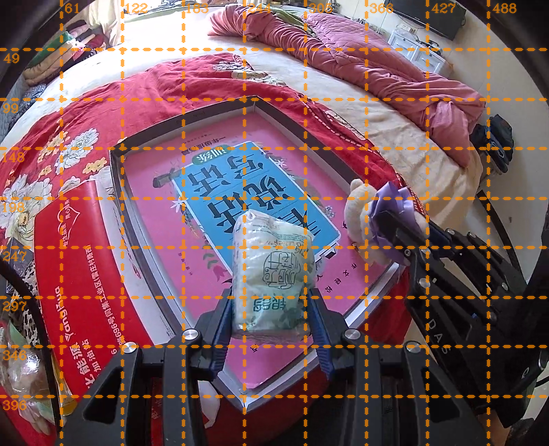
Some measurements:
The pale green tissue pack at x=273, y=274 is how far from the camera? It's roughly 10.9 centimeters from the lens.
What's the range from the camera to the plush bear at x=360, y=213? About 17.3 centimeters from the camera.
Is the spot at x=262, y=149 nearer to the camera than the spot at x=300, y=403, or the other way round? The spot at x=300, y=403 is closest.
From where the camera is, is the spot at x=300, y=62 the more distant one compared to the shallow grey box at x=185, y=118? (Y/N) Y
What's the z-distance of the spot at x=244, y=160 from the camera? The depth is 23.6 centimeters.
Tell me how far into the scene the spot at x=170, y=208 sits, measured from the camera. I'd estimate 19.3 centimeters.
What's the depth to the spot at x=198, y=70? Roughly 36.1 centimeters.
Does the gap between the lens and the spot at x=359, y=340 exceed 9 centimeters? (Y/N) N
